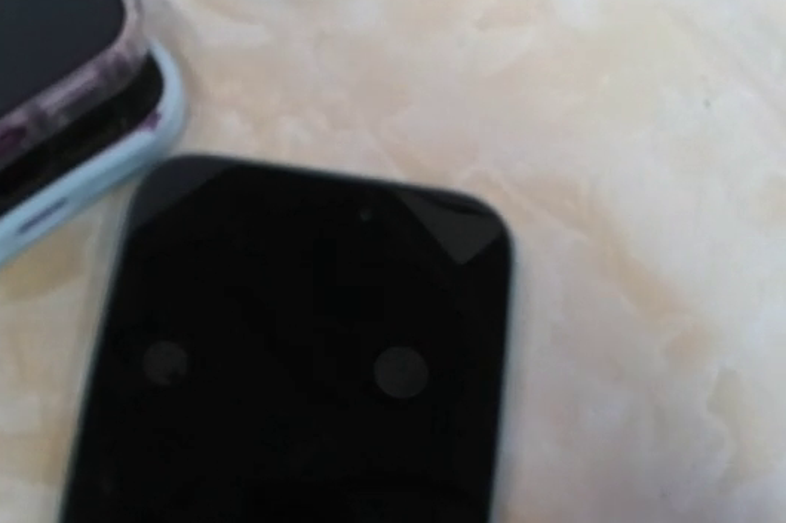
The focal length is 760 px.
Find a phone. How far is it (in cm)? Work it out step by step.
Pixel: (281, 488)
Edge pixels: (84, 405), (496, 456)
Size in pixels = √((496 - 84)² + (456 - 405)²) = 415 px
True size ≈ 7.0 cm
Distance = focal length · true size / size in pixels = 760 · 7.0 / 415 = 12.8 cm
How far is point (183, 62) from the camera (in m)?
0.154
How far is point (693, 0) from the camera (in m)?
0.168
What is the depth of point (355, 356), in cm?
12.8
